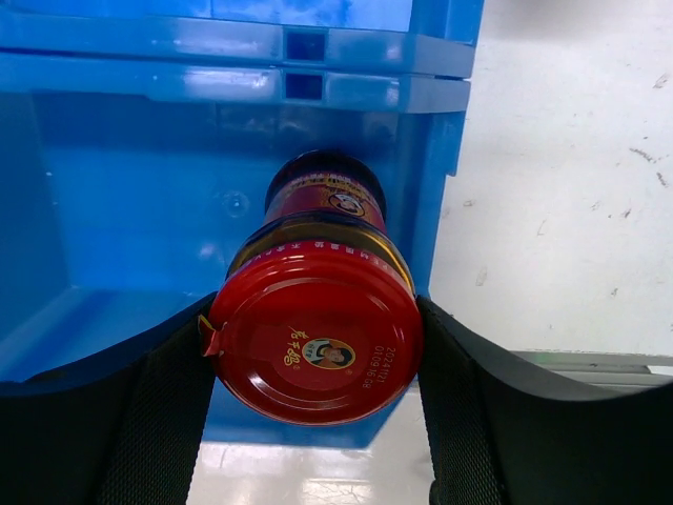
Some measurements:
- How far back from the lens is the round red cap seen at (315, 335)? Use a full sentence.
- The round red cap seen at (315, 335) is at a depth of 11.8 centimetres.
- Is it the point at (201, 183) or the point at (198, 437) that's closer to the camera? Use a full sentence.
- Of the point at (201, 183) and the point at (198, 437), the lower depth value goes to the point at (198, 437).
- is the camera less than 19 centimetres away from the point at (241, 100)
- Yep
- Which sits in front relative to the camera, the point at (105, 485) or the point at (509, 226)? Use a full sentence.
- Between the point at (105, 485) and the point at (509, 226), the lens is nearest to the point at (105, 485).
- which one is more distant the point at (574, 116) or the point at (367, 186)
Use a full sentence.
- Between the point at (367, 186) and the point at (574, 116), the one that lies farther from the camera is the point at (574, 116).
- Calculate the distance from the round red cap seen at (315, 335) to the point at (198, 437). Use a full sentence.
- The straight-line distance between the round red cap seen at (315, 335) and the point at (198, 437) is 4.7 centimetres.
